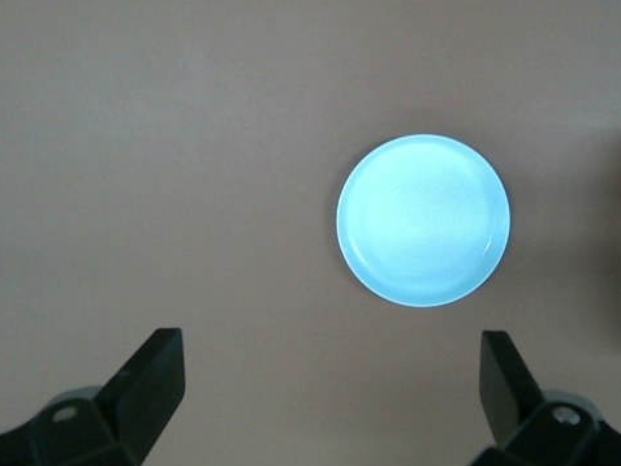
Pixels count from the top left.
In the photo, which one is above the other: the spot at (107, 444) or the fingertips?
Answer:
the fingertips
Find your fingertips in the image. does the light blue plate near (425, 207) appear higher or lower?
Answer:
higher
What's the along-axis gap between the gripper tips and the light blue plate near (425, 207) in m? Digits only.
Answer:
0.392
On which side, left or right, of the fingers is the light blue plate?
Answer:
right
